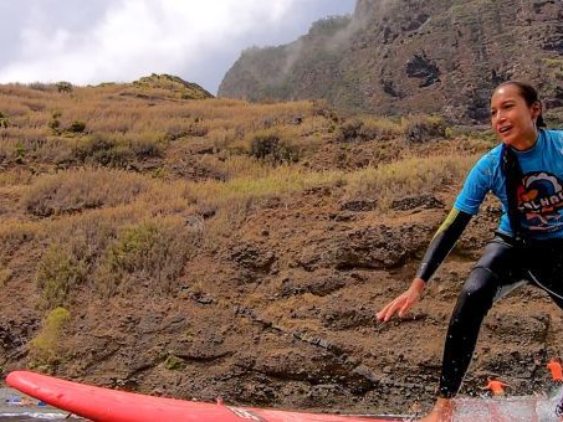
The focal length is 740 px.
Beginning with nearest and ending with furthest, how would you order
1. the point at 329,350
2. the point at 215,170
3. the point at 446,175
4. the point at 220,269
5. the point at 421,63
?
1. the point at 329,350
2. the point at 220,269
3. the point at 446,175
4. the point at 215,170
5. the point at 421,63

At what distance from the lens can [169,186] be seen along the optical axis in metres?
16.9

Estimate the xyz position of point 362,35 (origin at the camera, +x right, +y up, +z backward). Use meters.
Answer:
(6.82, 14.79, -62.22)

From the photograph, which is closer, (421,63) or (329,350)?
(329,350)

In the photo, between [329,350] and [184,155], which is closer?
[329,350]

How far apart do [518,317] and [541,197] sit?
641 centimetres

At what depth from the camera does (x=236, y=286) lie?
1118 cm

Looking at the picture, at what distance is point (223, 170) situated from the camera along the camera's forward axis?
19348mm

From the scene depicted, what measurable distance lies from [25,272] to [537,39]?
3919 cm

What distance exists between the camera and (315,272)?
11137mm

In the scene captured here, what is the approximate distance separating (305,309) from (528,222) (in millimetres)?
6811

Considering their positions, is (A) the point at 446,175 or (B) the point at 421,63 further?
(B) the point at 421,63

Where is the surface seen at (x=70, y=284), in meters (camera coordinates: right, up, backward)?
(-3.25, -1.14, -11.66)

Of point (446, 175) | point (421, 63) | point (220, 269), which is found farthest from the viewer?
point (421, 63)

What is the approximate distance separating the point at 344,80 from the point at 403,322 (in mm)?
48940

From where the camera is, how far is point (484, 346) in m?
9.52

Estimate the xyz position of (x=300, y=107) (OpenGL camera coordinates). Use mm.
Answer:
(668, 3640, -26066)

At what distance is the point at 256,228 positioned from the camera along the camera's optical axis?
1268 centimetres

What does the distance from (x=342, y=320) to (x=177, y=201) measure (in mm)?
5740

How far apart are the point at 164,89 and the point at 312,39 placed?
3860 centimetres

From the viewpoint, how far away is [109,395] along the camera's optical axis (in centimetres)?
356

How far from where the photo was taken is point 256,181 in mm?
16713

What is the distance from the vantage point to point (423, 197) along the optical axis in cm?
1233
